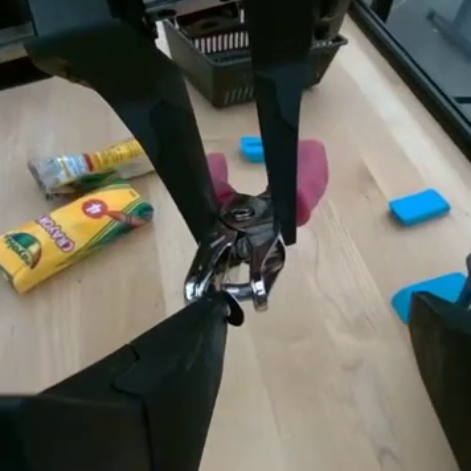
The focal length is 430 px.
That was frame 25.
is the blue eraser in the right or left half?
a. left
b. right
b
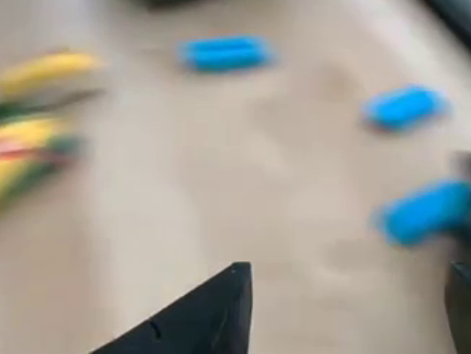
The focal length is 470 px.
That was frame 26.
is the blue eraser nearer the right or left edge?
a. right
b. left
a
